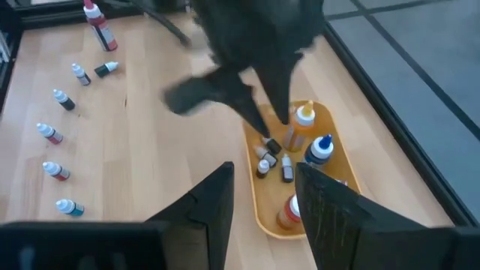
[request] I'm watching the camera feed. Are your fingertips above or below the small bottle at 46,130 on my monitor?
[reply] Below.
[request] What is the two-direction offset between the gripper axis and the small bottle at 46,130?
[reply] Left 33.7 cm, then down 8.1 cm.
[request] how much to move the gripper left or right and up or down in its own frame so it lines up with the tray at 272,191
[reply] Right 4.3 cm, then down 17.2 cm.
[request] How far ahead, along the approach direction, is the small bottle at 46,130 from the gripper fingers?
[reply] Roughly 28.6 cm.
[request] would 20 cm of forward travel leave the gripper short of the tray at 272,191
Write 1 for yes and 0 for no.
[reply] 1
